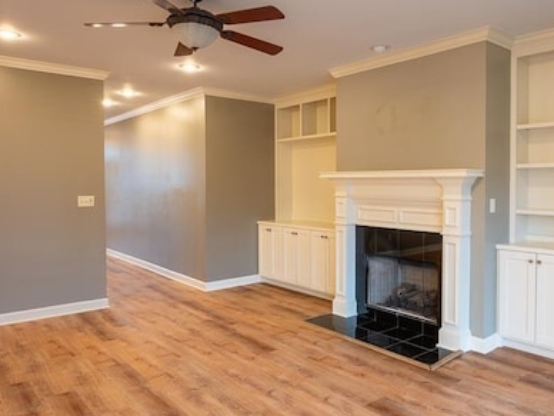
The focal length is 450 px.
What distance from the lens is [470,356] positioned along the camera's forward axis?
140 inches

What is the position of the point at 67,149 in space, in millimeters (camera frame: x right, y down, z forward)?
(-2220, -636, 5193)

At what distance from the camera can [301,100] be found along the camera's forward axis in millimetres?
6082

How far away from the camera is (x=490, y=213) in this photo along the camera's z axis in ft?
11.9

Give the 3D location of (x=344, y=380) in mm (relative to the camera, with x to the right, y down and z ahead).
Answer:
(494, 1231, 3232)

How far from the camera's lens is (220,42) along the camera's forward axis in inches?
157

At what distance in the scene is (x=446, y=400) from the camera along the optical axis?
2.86m

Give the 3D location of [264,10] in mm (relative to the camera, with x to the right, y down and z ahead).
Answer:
(-59, -1109, 2565)

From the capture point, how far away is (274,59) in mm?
4461

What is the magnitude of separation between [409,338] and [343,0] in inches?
112

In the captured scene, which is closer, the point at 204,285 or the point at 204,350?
the point at 204,350

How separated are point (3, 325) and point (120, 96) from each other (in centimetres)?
325

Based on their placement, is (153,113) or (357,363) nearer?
(357,363)

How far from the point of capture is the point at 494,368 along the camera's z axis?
332 centimetres

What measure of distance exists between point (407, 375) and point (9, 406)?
2647mm

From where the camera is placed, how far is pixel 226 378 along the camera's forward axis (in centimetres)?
339

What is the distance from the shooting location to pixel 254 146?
6425 mm

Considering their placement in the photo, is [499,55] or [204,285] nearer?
[499,55]

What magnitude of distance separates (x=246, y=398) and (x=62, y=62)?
3.82 m

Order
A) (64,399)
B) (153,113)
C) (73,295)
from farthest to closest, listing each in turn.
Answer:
(153,113), (73,295), (64,399)

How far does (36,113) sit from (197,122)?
1.83 meters

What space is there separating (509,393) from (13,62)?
17.4 ft

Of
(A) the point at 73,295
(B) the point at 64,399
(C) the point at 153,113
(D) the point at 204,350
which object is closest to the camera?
(B) the point at 64,399
